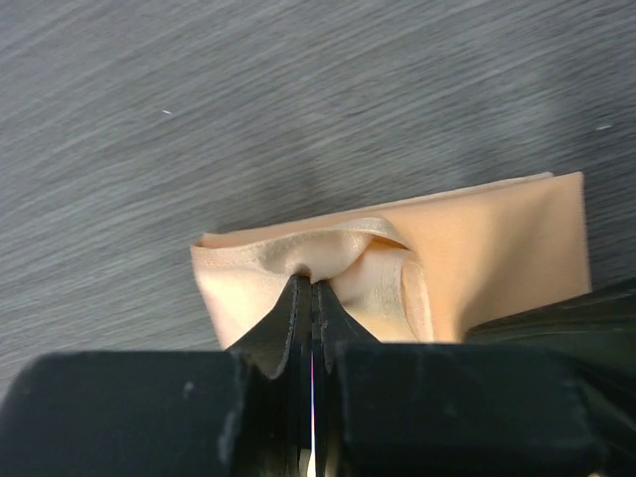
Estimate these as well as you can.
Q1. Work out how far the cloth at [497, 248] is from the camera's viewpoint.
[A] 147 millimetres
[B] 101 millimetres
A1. A

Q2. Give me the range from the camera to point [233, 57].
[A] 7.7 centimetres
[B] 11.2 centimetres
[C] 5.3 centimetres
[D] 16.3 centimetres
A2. D

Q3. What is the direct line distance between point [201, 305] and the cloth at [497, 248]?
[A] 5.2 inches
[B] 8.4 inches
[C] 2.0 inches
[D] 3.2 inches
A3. A

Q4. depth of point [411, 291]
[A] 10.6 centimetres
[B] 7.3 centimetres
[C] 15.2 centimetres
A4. C

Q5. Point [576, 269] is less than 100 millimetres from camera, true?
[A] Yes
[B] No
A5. B

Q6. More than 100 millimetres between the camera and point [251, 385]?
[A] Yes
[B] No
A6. B

